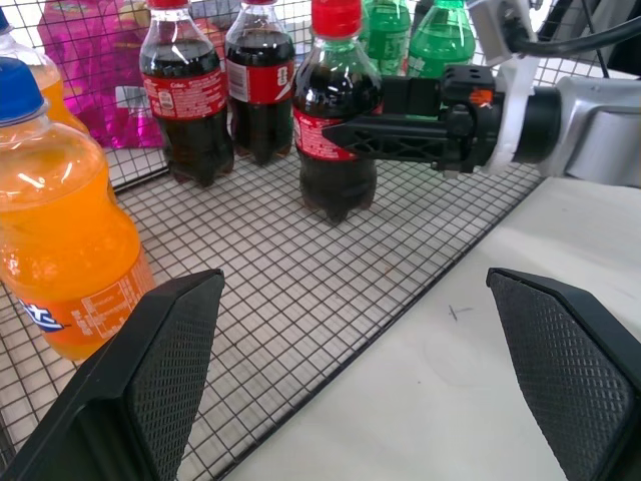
**Question:** Along the camera's viewing axis, how much farther is the point at 97,119 than the point at 191,101?
**Answer:** About 9.3 centimeters

**Question:** Along the camera's viewing axis, how much farther is the point at 42,100 than the point at 185,405?
**Answer:** About 8.1 centimeters

**Question:** Along the camera's viewing axis, how much farther is the point at 550,210 than the point at 302,296?
**Answer:** About 7.7 centimeters

**Question:** Give the depth of the point at 192,359 relative to the camera.
**Answer:** About 8.2 centimeters

